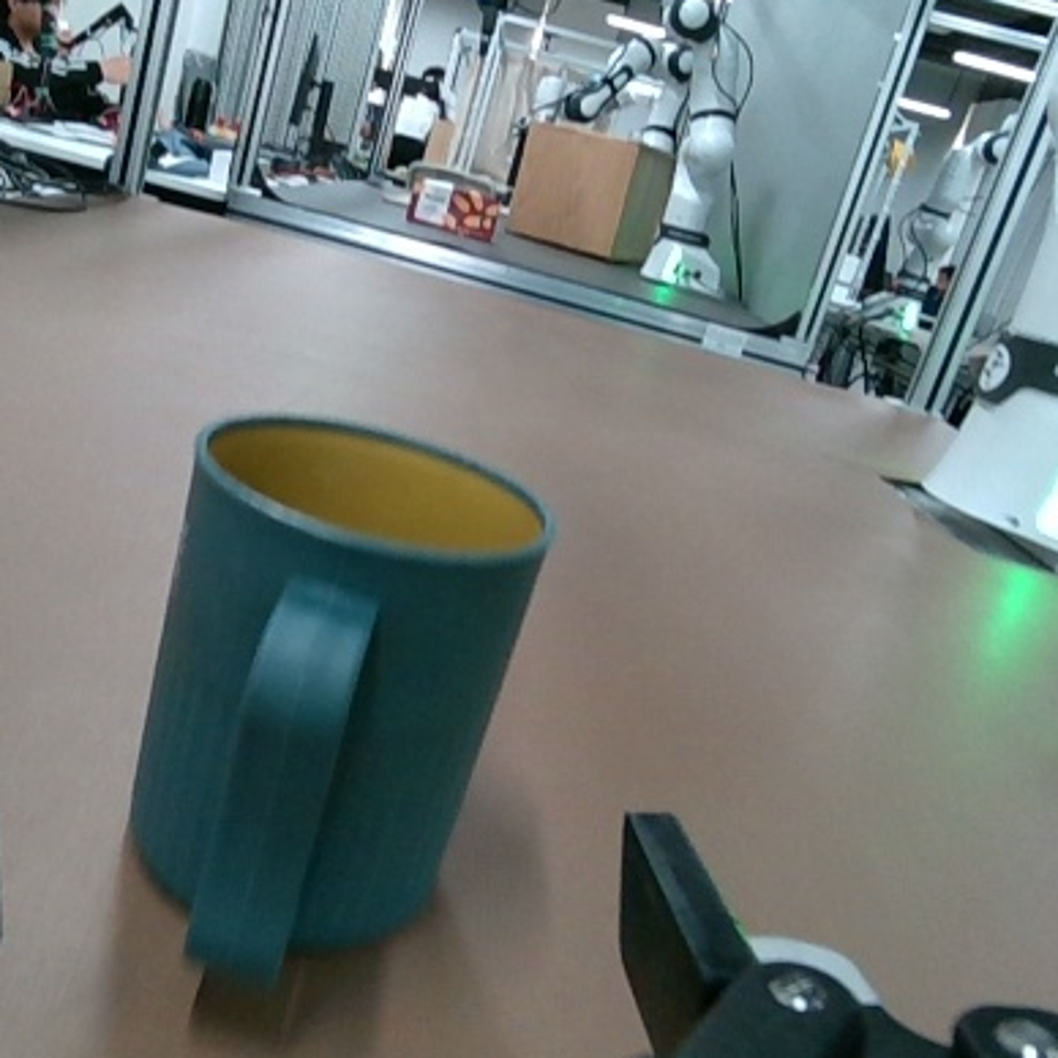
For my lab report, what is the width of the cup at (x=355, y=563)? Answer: Maybe 7.3 cm.
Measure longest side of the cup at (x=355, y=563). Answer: I'd guess 12.7 cm.
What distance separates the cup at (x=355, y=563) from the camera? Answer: Somewhere near 20.1 cm.
